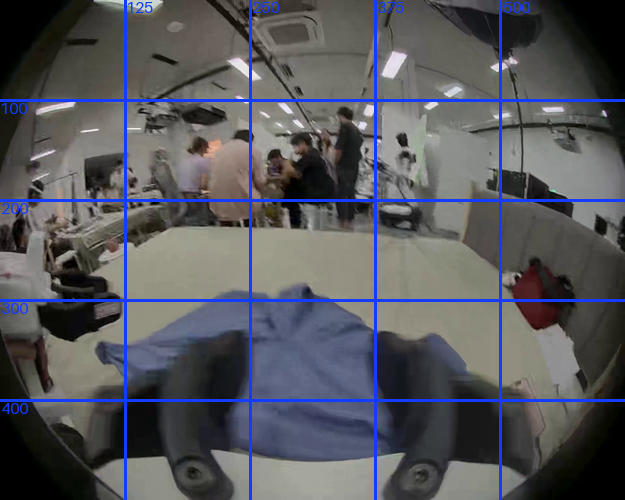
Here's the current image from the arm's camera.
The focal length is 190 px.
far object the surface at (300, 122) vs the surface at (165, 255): surface at (300, 122)
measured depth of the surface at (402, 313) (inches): 17.0
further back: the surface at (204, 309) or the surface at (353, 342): surface at (204, 309)
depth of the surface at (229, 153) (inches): 48.7
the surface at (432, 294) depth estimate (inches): 19.7
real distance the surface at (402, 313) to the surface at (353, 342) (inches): 7.0
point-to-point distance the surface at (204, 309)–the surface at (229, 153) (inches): 51.2
